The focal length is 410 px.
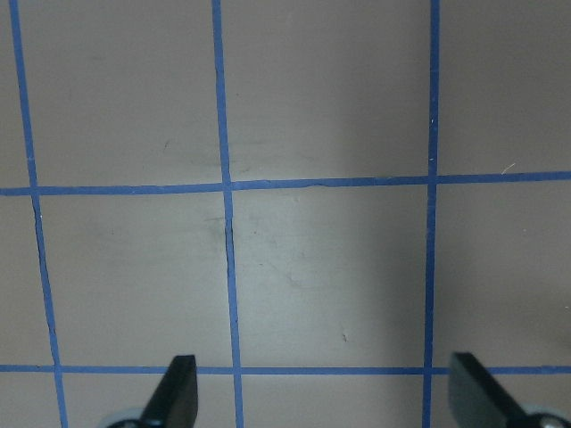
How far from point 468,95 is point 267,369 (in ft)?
1.339

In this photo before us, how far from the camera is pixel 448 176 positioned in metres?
0.476

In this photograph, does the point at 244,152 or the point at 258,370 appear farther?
the point at 258,370

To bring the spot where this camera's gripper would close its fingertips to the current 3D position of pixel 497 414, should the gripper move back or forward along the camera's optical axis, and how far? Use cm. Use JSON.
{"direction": "back", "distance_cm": 4.9}

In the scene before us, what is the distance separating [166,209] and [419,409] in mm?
406

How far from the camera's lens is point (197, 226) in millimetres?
503

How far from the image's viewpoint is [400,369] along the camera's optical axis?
51.6 cm

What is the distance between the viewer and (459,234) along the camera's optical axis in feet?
1.593

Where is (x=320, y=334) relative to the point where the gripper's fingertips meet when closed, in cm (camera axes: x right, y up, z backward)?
(2.7, -9.4, -35.5)

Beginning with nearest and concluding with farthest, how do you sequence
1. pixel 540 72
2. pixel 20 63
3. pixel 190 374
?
pixel 190 374
pixel 540 72
pixel 20 63

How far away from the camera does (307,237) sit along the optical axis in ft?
1.631

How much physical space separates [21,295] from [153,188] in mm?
231

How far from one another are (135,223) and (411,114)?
35.3 centimetres

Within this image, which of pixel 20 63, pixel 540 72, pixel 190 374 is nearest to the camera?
pixel 190 374

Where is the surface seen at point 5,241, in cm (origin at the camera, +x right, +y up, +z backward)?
(-36.1, -3.6, -52.3)

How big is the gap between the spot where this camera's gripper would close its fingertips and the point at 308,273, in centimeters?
34.4

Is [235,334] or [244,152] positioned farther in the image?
[235,334]

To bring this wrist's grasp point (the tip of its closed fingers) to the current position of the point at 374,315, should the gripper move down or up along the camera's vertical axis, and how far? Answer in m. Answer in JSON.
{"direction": "down", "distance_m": 0.067}

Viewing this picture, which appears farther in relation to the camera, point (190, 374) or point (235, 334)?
point (235, 334)

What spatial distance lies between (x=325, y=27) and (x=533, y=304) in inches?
15.99

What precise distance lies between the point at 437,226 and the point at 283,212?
183 mm

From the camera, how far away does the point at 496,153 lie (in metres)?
0.469

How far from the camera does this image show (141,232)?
50.9 cm

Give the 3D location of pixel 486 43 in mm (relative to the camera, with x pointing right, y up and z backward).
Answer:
(216, 187, -451)

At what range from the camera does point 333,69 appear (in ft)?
1.525

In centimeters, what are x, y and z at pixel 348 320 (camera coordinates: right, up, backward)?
(7.3, -13.3, -51.1)

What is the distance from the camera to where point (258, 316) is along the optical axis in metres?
0.517
